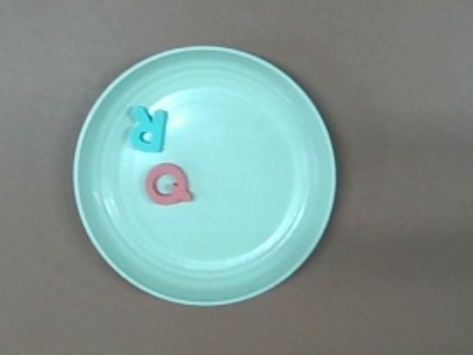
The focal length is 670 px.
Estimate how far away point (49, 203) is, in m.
0.538
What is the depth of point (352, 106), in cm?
53.5
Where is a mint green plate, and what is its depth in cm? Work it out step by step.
Location: (220, 239)
Edge pixels: (75, 176), (335, 176)
Size in the image = 335 - 75 = 260 px
Physical size ≈ 19.9 cm
Depth = focal length · physical size / size in the image = 670 · 19.9 / 260 = 51.3 cm
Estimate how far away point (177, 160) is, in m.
0.532
